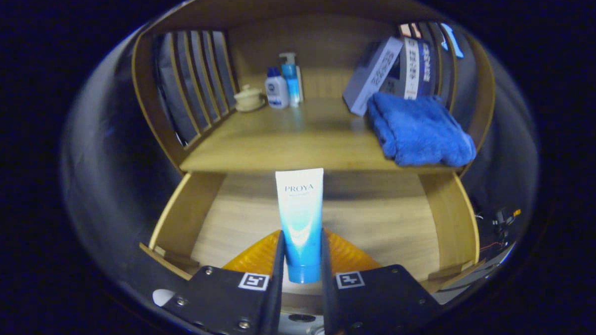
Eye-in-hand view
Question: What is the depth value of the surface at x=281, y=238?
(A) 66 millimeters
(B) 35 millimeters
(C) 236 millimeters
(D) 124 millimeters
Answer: (D)

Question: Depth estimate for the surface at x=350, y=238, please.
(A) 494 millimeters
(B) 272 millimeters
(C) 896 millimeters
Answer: (B)

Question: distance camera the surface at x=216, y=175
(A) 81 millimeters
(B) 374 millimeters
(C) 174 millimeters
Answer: (B)

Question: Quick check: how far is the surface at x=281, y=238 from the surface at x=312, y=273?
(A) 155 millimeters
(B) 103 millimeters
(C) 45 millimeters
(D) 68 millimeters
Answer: (C)

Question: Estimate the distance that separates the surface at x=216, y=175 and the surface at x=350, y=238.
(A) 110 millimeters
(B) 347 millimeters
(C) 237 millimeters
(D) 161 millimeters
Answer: (B)

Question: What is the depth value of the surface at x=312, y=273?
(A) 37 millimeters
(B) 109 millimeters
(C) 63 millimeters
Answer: (B)

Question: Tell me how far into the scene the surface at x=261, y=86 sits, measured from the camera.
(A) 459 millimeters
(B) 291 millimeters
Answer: (A)

